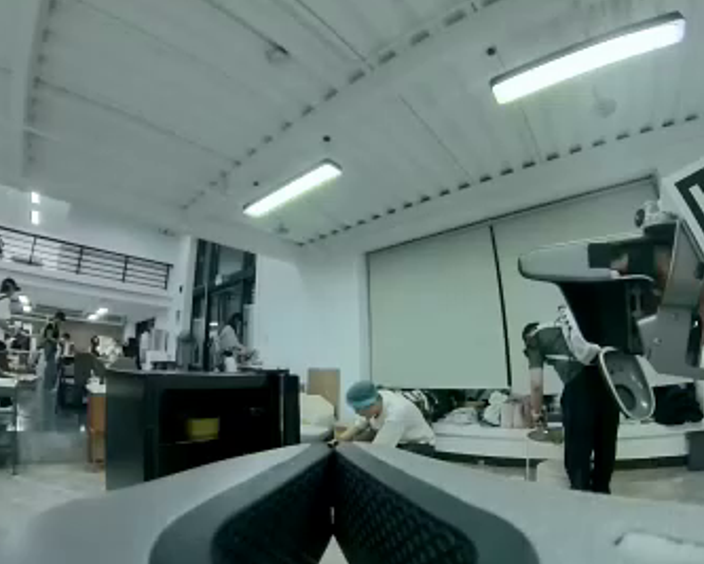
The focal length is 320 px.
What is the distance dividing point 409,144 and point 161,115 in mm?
2091

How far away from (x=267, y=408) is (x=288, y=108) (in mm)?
2174

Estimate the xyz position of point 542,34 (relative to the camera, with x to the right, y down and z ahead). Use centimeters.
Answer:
(120.7, -153.7, 154.0)

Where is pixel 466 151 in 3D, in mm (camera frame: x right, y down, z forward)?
(1080, -1228, 2802)

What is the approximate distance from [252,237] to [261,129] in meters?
2.185

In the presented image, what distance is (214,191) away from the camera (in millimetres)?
3156

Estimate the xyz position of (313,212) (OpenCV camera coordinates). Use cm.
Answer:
(-47.4, -87.7, 392.6)

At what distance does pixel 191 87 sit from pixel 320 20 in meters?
1.028

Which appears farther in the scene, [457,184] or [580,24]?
[457,184]

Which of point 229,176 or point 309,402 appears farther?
point 309,402

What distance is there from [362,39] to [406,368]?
11.172 ft

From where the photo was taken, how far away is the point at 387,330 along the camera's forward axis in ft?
13.448

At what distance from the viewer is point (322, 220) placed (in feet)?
13.789

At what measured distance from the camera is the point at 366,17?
1.512 m

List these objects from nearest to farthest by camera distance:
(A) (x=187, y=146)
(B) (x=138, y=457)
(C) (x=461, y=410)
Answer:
1. (B) (x=138, y=457)
2. (A) (x=187, y=146)
3. (C) (x=461, y=410)

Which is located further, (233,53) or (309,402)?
(309,402)

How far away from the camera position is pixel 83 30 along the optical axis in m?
1.233

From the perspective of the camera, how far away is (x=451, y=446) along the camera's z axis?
3113 mm

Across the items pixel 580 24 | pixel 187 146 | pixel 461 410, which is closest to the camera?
pixel 580 24

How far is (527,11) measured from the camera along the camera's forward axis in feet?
4.265

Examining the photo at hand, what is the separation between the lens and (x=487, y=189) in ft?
10.949

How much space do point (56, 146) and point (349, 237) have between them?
11.832ft

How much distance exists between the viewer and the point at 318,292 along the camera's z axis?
4732 millimetres
